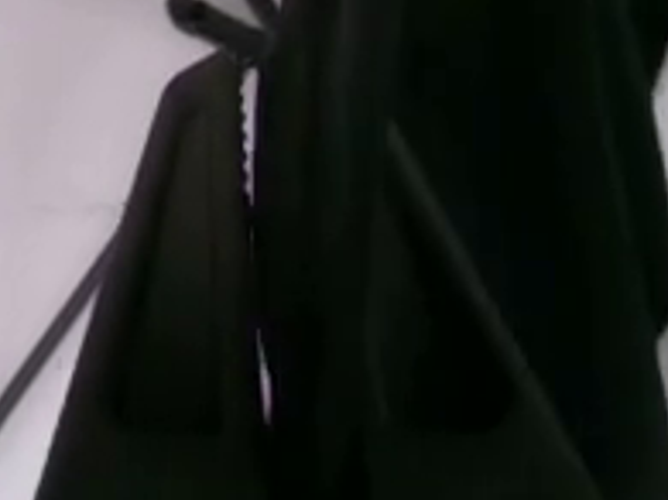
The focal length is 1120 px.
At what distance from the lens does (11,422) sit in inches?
46.87

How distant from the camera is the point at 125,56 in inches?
51.44

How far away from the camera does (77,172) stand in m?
1.271

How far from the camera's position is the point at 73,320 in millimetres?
1210

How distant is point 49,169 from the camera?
1.282 meters

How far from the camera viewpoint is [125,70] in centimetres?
130.1

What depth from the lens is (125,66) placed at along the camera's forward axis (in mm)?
1303
